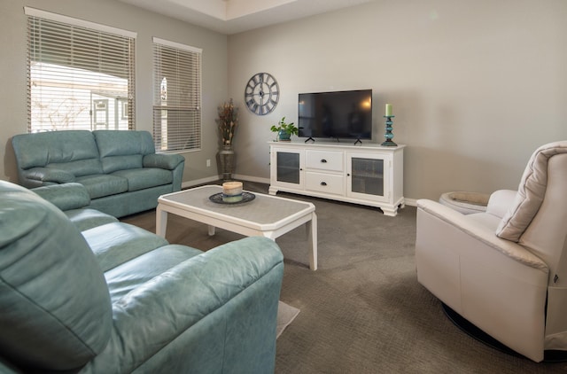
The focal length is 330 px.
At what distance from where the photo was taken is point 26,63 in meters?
3.56

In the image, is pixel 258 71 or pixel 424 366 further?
pixel 258 71

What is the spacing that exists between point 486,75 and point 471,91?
20cm

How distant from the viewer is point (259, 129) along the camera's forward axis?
5641 millimetres

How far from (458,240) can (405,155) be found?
2771 mm

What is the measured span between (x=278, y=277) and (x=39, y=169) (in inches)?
122

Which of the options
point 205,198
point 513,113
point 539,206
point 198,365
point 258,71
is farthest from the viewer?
point 258,71

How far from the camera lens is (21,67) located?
353 cm

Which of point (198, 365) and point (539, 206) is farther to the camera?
point (539, 206)

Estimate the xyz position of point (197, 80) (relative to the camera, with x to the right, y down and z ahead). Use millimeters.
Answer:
(-1409, -1742, 5449)

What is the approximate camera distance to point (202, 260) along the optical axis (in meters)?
0.98

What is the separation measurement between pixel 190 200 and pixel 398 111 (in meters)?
2.91

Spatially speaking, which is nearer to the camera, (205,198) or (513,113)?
(205,198)

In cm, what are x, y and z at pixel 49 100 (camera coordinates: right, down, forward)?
(-265, -98, 378)

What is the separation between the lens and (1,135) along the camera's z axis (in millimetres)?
3473

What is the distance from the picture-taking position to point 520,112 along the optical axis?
3420mm

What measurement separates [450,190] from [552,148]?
9.24 ft

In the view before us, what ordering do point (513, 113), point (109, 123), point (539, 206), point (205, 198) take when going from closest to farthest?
1. point (539, 206)
2. point (205, 198)
3. point (513, 113)
4. point (109, 123)

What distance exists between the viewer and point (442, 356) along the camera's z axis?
150 cm

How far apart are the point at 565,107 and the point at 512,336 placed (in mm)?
2856

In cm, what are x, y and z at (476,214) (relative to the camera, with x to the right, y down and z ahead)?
(129, 19, 224)

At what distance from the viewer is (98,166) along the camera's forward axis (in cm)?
378

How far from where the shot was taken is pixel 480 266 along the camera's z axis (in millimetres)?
1508
